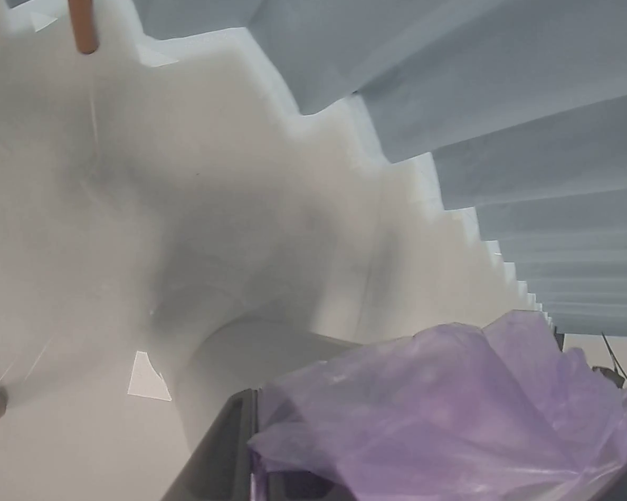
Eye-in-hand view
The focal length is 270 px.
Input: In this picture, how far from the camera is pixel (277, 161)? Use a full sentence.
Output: Seen from the camera, pixel (277, 161) lies at a depth of 34.6 cm.
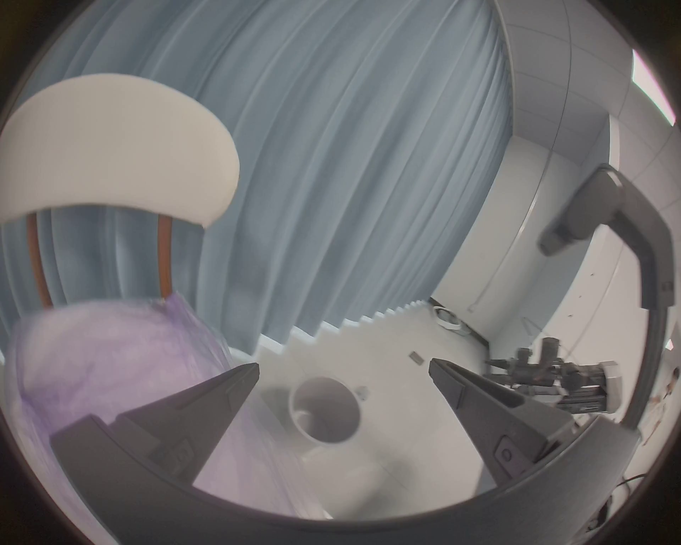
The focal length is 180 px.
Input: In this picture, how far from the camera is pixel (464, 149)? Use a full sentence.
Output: Seen from the camera, pixel (464, 149) lies at a depth of 91.9 cm.
